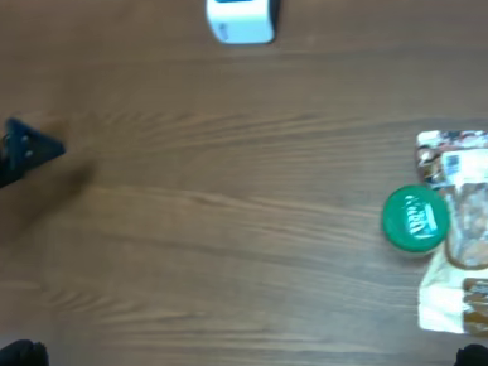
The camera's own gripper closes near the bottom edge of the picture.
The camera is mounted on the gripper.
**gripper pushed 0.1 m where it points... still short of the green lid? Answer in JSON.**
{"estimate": true}

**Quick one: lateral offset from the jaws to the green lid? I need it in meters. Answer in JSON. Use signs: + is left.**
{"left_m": -0.152}

